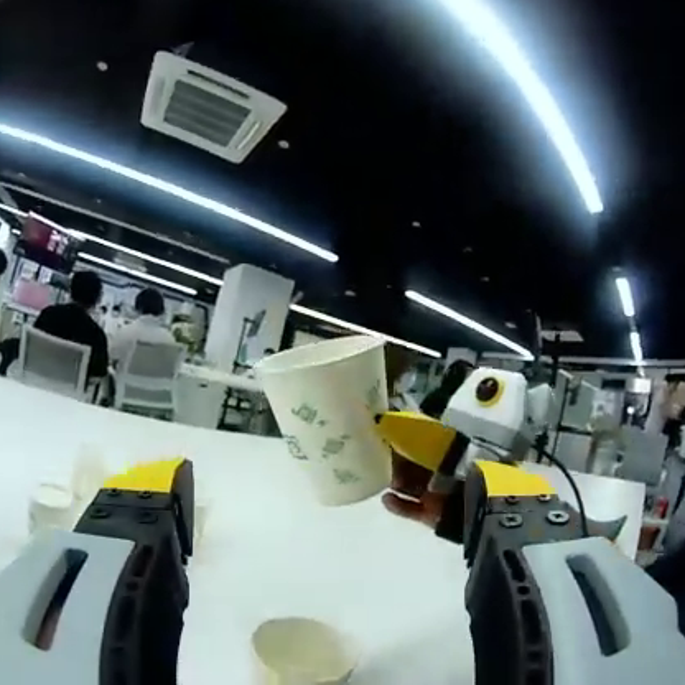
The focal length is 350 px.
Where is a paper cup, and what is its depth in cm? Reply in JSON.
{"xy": [325, 387], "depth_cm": 15.8}
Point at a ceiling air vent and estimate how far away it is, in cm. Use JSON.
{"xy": [200, 107], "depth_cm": 203.6}
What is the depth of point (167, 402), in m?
2.263
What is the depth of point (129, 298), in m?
5.005
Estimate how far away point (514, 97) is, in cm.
160.1
